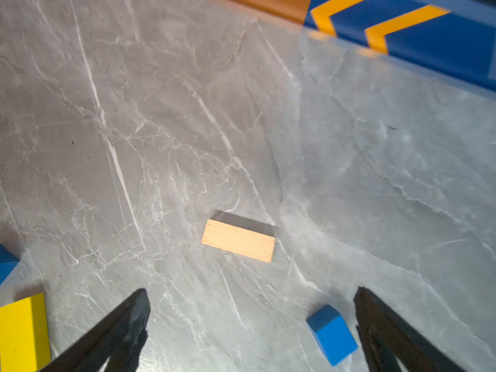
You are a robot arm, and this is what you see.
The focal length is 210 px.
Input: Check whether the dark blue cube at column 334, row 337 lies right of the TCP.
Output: yes
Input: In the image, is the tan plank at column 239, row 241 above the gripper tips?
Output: yes
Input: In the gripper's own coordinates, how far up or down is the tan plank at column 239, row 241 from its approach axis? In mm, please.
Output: down 65 millimeters
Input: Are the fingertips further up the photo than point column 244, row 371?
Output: yes
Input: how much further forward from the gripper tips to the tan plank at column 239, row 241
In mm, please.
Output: about 108 millimeters
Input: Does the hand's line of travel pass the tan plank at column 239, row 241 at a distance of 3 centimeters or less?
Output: no
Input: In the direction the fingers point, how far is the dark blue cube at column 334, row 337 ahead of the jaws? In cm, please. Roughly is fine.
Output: about 5 centimeters
